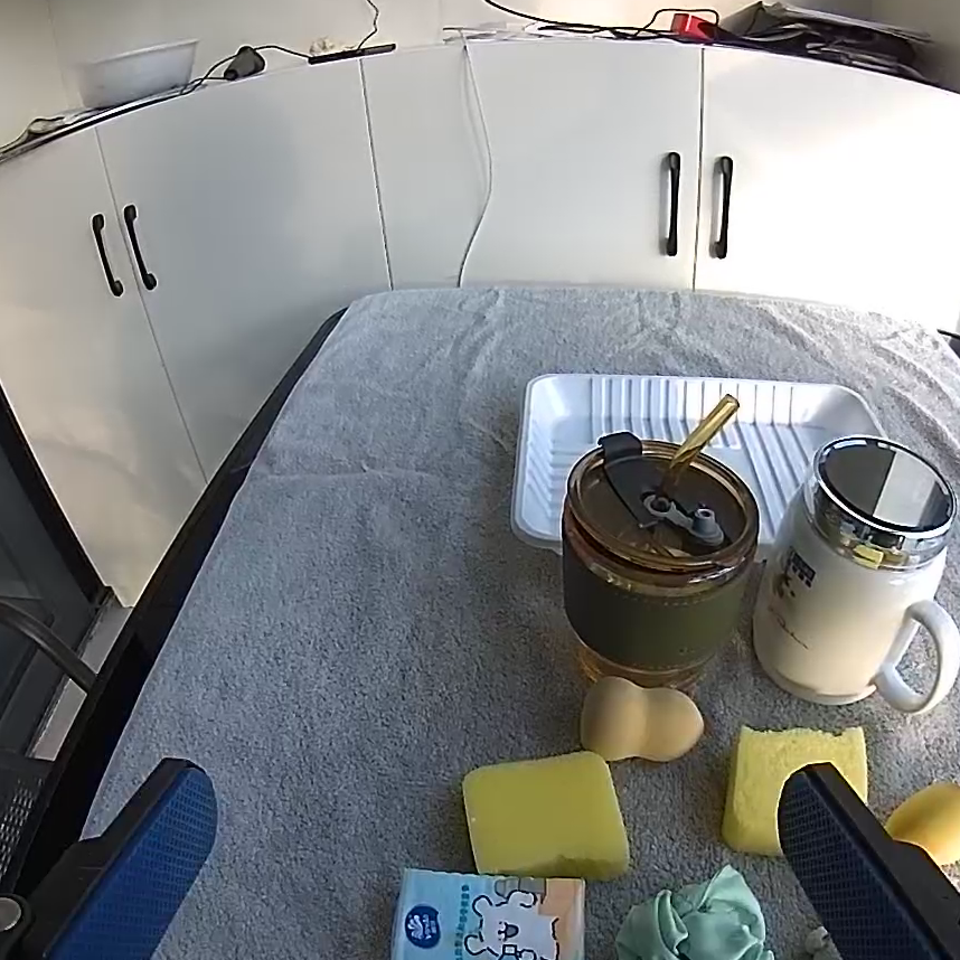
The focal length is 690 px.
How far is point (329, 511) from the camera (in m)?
0.470
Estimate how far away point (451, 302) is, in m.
0.714
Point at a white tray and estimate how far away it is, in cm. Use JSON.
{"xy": [781, 425], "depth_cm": 50.9}
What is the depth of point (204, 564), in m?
0.446
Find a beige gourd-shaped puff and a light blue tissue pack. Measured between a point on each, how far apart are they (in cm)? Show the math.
Beige gourd-shaped puff: at (626, 718), depth ≈ 30.2 cm
Light blue tissue pack: at (477, 935), depth ≈ 24.3 cm
Gap in the image plane ≈ 10.0 cm
Depth gap = 30.2 - 24.3 = 5.9 cm
Straight-line distance = sqrt(gap in the image plane^2 + depth gap^2) = sqrt(10.0^2 + 5.9^2) = 11.6 cm
